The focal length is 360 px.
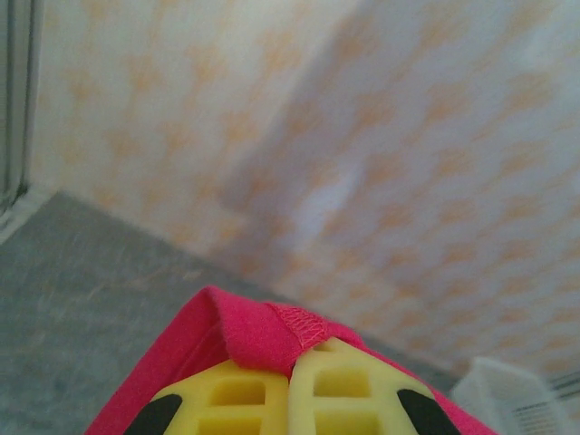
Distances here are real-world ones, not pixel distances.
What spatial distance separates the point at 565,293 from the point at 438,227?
0.295 metres

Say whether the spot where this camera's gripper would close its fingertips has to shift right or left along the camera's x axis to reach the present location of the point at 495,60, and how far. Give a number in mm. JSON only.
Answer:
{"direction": "right", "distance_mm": 244}

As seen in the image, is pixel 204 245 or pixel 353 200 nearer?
pixel 353 200

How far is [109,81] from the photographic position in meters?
0.484

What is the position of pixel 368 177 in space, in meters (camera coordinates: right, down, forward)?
(0.125, -0.062, 0.537)

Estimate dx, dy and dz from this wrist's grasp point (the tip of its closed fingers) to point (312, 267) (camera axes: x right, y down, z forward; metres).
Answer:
(0.049, 0.059, 0.583)

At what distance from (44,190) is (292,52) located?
49.2 centimetres

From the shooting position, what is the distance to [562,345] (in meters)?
0.745

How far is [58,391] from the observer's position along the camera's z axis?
0.443 m

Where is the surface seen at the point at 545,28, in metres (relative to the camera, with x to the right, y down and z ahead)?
(0.284, -0.208, 0.388)

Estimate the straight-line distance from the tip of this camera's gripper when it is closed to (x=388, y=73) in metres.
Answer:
0.424

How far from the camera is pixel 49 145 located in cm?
56.5

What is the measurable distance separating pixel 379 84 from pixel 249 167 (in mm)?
220

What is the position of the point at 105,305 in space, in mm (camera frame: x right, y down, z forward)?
(-274, 133, 539)

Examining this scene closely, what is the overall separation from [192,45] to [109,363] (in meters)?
0.440

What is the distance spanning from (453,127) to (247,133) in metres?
0.281

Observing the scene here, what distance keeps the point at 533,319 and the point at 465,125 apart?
474 millimetres

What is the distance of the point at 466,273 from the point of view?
0.642 m

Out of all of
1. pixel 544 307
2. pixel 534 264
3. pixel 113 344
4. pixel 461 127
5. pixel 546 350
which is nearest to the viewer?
pixel 461 127

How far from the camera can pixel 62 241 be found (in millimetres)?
568

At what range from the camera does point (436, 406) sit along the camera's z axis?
0.058m

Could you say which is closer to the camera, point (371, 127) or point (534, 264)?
point (371, 127)

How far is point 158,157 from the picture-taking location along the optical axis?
55.7 cm

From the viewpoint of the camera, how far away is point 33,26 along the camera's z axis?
440mm

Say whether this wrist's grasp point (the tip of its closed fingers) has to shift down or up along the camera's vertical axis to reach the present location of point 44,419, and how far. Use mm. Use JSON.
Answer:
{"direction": "down", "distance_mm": 205}

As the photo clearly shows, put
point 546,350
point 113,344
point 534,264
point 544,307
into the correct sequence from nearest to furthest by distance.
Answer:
1. point 113,344
2. point 534,264
3. point 544,307
4. point 546,350

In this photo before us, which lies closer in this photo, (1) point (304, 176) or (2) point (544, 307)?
(1) point (304, 176)
